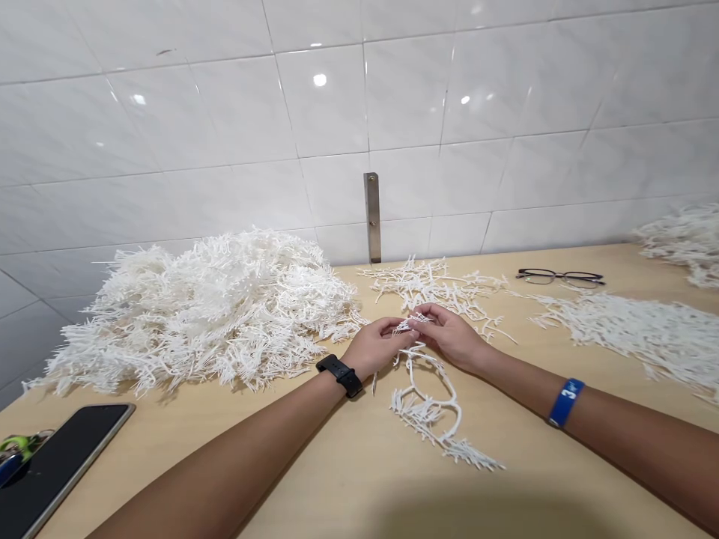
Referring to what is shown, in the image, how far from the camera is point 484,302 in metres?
0.48

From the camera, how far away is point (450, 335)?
1.066 ft

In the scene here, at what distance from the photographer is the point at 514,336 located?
0.40 meters

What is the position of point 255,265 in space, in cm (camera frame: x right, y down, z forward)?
(-16.2, -0.7, 35.8)

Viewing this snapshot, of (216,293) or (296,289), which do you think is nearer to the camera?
(216,293)

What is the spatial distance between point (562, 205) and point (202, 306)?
2.761 ft

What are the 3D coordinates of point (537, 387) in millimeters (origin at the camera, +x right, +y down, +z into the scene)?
(196, 175, 274)

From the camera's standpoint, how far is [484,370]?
30.5 centimetres

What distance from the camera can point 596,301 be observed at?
0.47 m

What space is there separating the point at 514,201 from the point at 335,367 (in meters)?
0.65

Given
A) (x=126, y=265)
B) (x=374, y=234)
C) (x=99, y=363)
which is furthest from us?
(x=374, y=234)

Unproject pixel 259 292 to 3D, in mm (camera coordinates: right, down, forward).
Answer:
(-172, 52, 395)

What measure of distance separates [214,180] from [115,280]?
13.31 inches

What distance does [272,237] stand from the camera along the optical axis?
51.1cm

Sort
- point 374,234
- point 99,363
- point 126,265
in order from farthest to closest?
1. point 374,234
2. point 126,265
3. point 99,363

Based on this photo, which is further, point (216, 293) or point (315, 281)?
point (315, 281)

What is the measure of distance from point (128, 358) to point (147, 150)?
521 mm

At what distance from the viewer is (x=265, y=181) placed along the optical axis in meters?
0.53

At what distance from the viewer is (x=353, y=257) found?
0.69 meters

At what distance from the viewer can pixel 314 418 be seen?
0.26m

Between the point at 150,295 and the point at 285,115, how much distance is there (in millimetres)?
500

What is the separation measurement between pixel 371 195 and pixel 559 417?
1.821 feet

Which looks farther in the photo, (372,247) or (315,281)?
(372,247)
